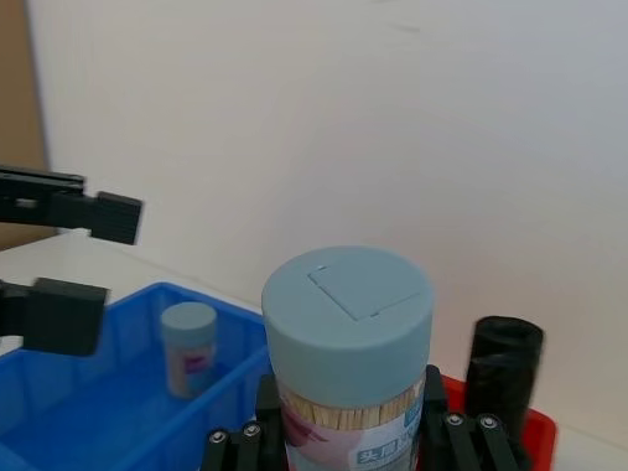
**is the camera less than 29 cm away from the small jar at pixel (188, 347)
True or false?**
False.

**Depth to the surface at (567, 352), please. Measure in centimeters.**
44.9 cm.

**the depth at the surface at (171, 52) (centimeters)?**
60.7 cm.

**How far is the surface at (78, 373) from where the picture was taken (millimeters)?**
467 mm.

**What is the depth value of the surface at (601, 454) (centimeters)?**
43.6 cm.

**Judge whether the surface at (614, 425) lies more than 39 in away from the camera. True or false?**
False.

